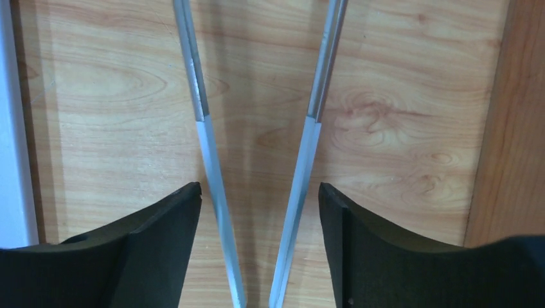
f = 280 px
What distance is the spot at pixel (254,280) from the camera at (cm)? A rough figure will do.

17cm

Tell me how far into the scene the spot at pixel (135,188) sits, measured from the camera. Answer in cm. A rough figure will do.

15cm

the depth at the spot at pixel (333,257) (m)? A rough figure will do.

0.10m

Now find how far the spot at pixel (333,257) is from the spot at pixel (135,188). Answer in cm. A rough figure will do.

11cm

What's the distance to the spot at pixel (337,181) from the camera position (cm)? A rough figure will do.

16cm

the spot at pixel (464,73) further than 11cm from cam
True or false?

true

